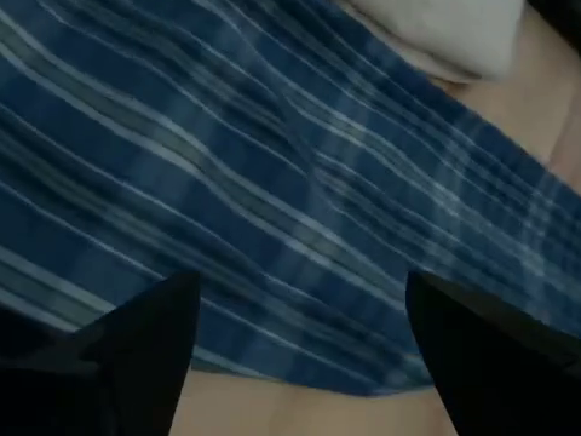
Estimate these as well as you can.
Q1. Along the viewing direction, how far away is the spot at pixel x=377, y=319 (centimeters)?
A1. 27.7

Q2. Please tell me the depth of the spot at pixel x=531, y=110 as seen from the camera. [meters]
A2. 0.432

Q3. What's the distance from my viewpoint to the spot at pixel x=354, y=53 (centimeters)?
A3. 33.3

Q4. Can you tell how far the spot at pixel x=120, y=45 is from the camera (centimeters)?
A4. 24.2

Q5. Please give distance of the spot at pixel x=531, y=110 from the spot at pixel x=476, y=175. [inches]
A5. 5.0

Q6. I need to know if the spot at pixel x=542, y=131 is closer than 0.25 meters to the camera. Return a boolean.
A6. False

